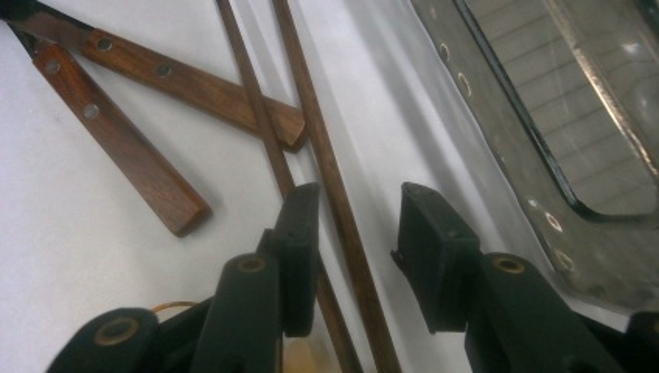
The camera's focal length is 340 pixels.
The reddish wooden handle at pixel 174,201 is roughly 0.014 m across.
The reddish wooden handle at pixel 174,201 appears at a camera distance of 0.125 m.
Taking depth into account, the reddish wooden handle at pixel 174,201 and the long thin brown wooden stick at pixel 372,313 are 0.083 m apart.
